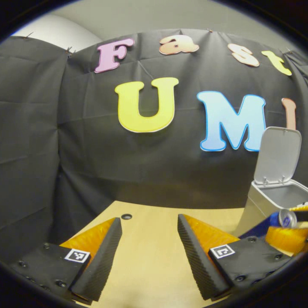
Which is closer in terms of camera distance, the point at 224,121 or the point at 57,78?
the point at 224,121

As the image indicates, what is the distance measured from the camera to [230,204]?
0.64 m

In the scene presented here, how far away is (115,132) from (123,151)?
12.1cm

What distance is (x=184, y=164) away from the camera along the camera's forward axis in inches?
25.80

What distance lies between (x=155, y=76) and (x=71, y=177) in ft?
2.92

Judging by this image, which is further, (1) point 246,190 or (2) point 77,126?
(2) point 77,126

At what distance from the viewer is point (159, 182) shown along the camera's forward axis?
701mm

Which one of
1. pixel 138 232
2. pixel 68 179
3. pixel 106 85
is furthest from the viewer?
pixel 68 179

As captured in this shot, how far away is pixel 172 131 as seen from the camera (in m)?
0.65

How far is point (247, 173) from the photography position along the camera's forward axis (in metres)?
0.58

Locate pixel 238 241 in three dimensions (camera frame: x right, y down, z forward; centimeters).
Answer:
(6.4, 7.1, 6.6)

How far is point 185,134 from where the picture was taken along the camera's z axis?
0.64 m

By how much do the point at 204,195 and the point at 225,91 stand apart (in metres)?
0.62

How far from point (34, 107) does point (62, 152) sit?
16.56 inches

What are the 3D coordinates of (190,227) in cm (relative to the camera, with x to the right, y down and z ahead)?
(3.6, 7.8, 10.8)

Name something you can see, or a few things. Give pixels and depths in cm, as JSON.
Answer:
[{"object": "bench", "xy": [149, 222], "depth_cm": 59.0}]

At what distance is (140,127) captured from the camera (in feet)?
2.19

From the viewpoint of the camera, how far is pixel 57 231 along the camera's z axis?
2.141 feet
